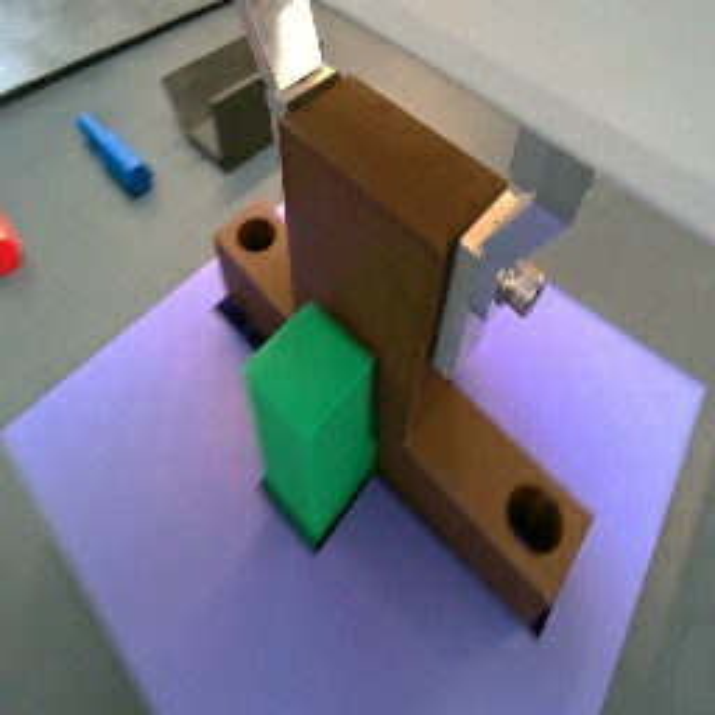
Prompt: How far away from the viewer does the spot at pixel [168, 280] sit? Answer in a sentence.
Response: The spot at pixel [168, 280] is at a depth of 0.314 m.

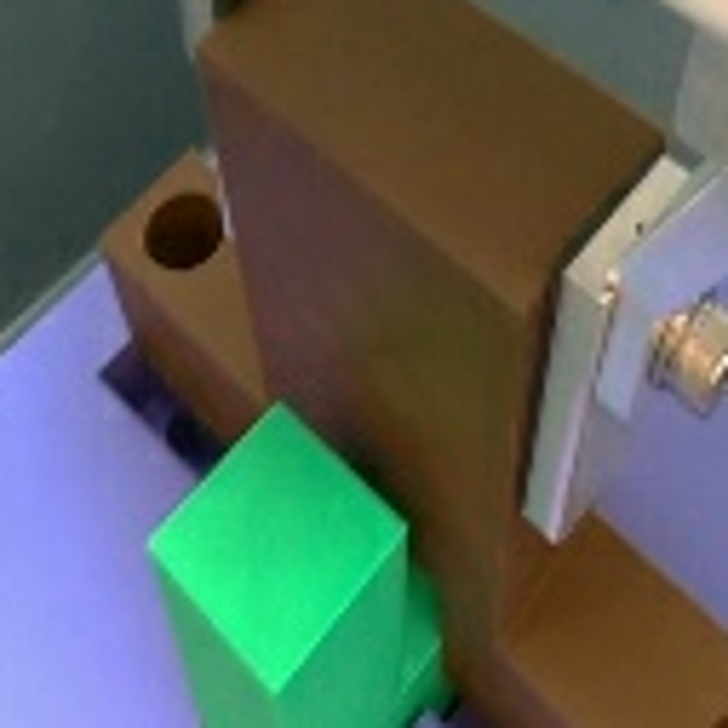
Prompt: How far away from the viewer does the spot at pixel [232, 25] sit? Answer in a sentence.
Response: The spot at pixel [232, 25] is at a depth of 0.136 m.

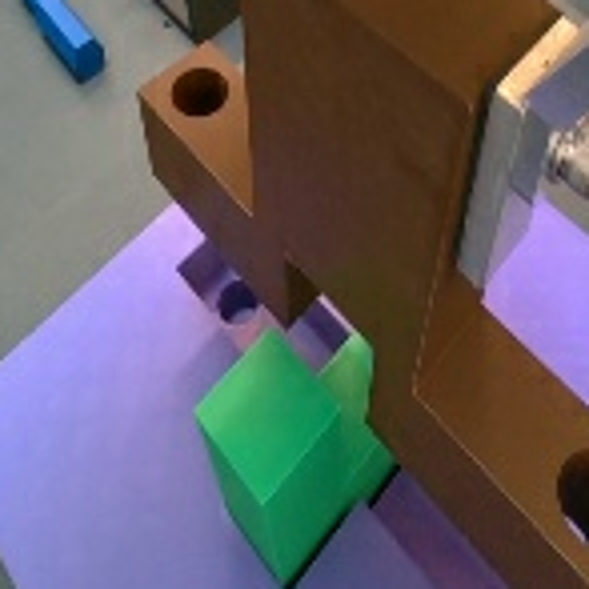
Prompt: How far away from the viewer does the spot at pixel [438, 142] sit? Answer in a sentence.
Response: The spot at pixel [438, 142] is at a depth of 0.112 m.

